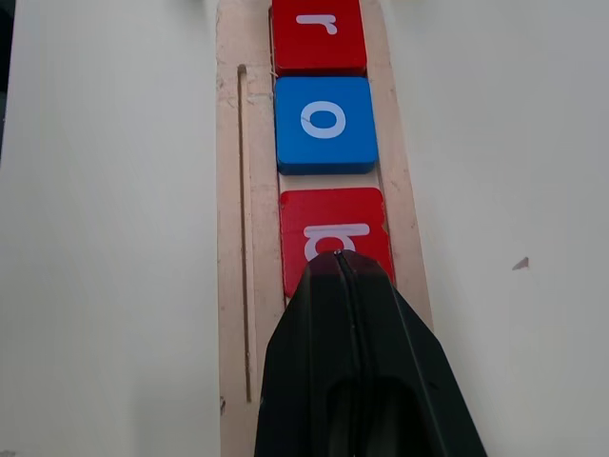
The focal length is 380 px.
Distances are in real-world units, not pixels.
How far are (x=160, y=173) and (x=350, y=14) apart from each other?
8.2 centimetres

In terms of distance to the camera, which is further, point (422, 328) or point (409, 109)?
point (409, 109)

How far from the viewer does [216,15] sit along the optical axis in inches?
5.10

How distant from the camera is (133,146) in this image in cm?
12.1

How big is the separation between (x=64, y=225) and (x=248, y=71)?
0.075 metres

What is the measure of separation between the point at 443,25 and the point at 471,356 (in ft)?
0.387

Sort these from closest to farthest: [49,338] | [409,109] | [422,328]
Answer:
[422,328]
[49,338]
[409,109]

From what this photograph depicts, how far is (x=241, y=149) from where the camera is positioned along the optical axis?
117 millimetres

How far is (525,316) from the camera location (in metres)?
0.113

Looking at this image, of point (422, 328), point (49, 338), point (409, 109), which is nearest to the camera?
point (422, 328)

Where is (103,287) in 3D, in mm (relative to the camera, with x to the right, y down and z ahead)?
(-57, 17, 109)

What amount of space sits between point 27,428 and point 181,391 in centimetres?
4.1

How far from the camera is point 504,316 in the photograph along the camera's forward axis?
0.369 feet

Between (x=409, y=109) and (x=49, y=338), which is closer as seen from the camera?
(x=49, y=338)

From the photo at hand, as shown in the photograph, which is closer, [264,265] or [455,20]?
[264,265]

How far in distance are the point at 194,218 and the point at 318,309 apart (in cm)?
6.0

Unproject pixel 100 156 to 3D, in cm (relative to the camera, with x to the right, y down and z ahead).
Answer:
(-6.4, -2.3, 12.0)

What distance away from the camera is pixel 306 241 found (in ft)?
0.342

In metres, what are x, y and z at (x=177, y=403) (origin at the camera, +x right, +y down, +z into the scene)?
(-0.033, 0.047, 0.102)

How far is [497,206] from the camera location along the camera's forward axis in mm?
122

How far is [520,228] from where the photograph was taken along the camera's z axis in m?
0.120

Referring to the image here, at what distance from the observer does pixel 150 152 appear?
0.120 m

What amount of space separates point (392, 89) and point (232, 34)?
2.24 inches
